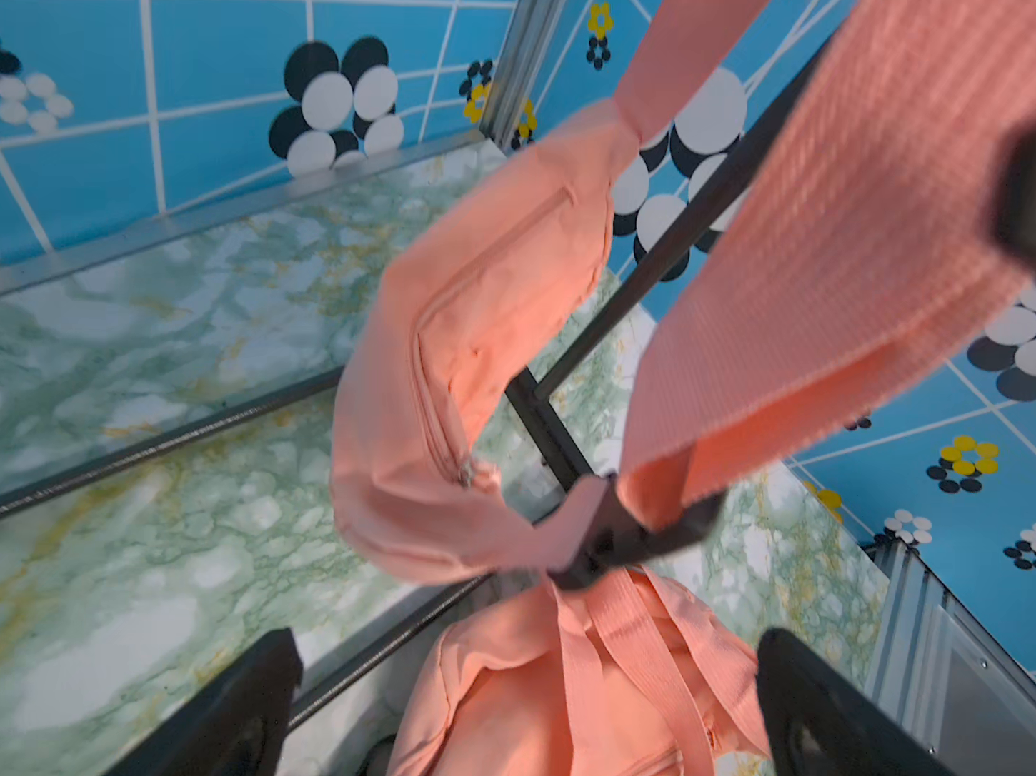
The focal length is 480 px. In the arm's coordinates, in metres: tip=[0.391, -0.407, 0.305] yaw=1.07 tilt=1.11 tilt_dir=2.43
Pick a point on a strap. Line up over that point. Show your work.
Strap: pixel (626, 628)
Going straight down, the gripper lands at: (348, 708)
Error right in the picture ~ 0.177 m
Error up in the picture ~ 0.046 m
Picture right, in the arm's axes = (cos(yaw), sin(yaw)) = (cos(1.07), sin(1.07)) = (0.480, 0.877)
Picture up, in the arm's axes = (-sin(yaw), cos(yaw)) = (-0.877, 0.480)
Move = error right * picture right + error up * picture up = 0.177 * (0.480, 0.877) + 0.046 * (-0.877, 0.480) = (0.045, 0.177) m
Target = tip + move = (0.391, -0.407) + (0.045, 0.177) = (0.436, -0.230) m
Length of the move = sqrt(0.045**2 + 0.177**2) = 0.183 m
Lined up already (within 0.02 m)? 0.183 >= 0.02, so no
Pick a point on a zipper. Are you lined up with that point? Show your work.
Zipper: pixel (449, 455)
Going straight down, the gripper lands at: (348, 708)
Error right in the picture ~ 0.015 m
Error up in the picture ~ 0.103 m
Picture right, in the arm's axes = (cos(yaw), sin(yaw)) = (cos(1.07), sin(1.07)) = (0.480, 0.877)
Picture up, in the arm's axes = (-sin(yaw), cos(yaw)) = (-0.877, 0.480)
Move = error right * picture right + error up * picture up = 0.015 * (0.480, 0.877) + 0.103 * (-0.877, 0.480) = (-0.083, 0.063) m
Target = tip + move = (0.391, -0.407) + (-0.083, 0.063) = (0.308, -0.344) m
Length of the move = sqrt((-0.083)**2 + 0.063**2) = 0.104 m
Lined up (within 0.02 m)? 0.104 >= 0.02, so no
